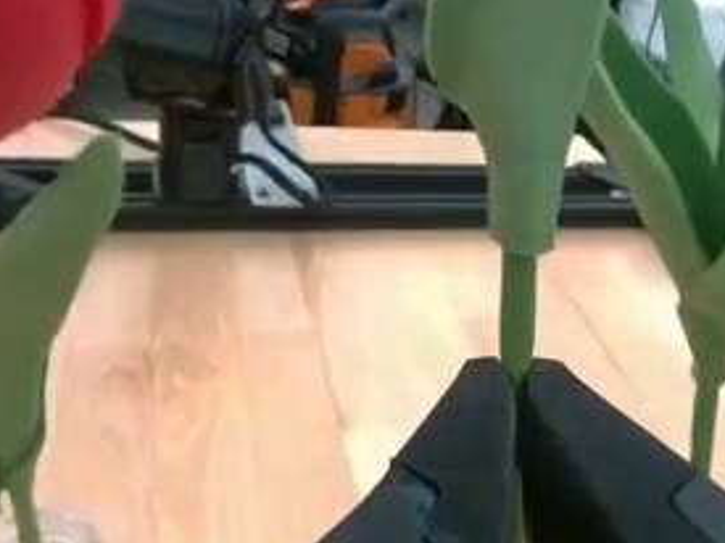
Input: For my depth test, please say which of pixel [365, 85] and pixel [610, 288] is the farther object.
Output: It would be pixel [365, 85].
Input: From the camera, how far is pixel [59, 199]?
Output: Looks like 9.6 cm.
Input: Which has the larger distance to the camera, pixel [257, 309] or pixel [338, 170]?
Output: Farther: pixel [338, 170]
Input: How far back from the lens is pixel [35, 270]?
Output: About 10.7 cm.
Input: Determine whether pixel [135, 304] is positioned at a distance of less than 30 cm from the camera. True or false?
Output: False
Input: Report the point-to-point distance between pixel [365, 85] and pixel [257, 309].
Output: Around 159.2 cm, point to point.
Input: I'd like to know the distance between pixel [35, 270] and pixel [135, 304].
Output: I'd say 42.6 cm.
